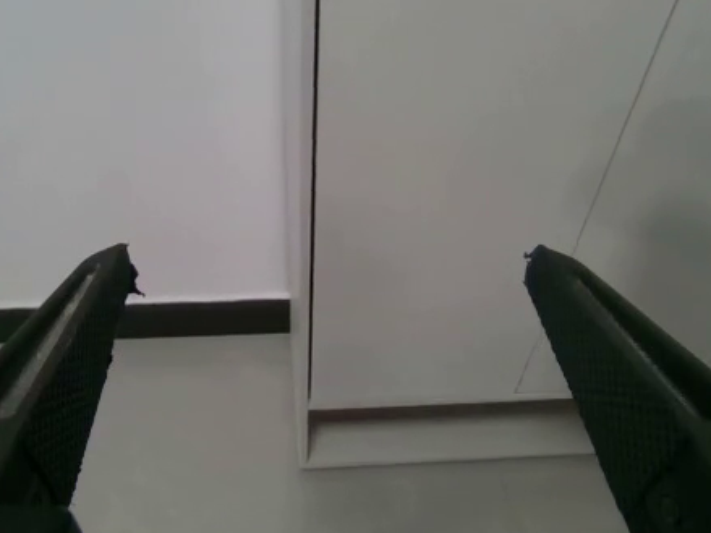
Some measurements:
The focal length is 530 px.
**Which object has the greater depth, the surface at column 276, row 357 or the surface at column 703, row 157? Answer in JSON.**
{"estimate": "surface at column 276, row 357"}

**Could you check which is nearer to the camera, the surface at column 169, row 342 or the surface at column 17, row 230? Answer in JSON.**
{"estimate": "surface at column 17, row 230"}

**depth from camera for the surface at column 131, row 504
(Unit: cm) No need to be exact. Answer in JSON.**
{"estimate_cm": 57}

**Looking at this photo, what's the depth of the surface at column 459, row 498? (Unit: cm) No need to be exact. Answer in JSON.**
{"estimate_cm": 62}

